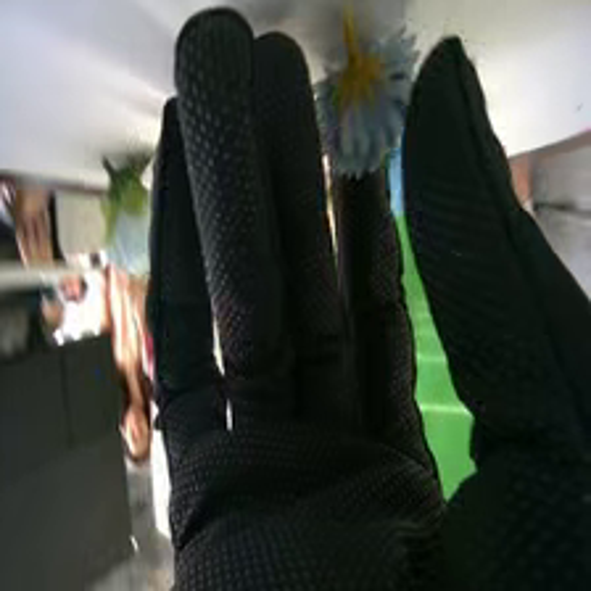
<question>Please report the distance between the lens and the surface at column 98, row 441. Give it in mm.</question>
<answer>738 millimeters</answer>
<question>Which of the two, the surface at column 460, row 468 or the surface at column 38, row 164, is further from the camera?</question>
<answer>the surface at column 460, row 468</answer>
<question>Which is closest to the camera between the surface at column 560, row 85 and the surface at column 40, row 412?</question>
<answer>the surface at column 560, row 85</answer>
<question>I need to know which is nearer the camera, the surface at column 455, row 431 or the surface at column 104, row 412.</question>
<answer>the surface at column 104, row 412</answer>
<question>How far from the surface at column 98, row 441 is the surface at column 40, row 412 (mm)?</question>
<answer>125 millimeters</answer>
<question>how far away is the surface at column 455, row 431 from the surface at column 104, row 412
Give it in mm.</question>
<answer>1255 millimeters</answer>
